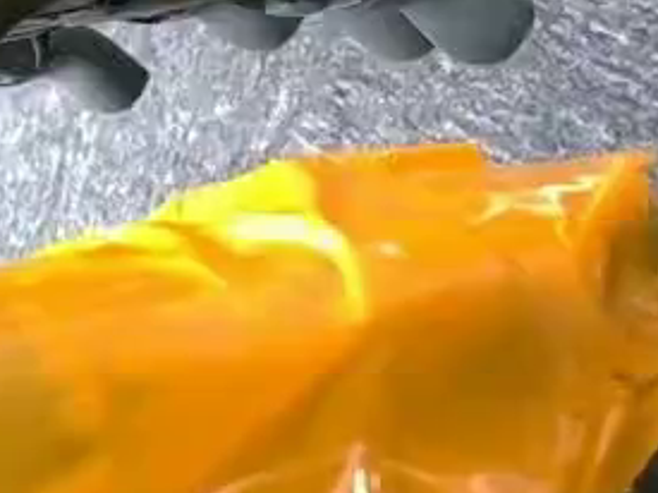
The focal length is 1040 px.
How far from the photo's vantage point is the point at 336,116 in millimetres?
650

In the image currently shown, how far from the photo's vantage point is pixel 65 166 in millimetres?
794

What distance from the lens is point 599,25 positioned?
55.3cm

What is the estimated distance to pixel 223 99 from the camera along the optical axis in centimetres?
70.1

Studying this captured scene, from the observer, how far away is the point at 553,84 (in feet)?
1.868

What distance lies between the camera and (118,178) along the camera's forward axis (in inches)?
29.96

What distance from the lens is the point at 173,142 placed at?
730 millimetres
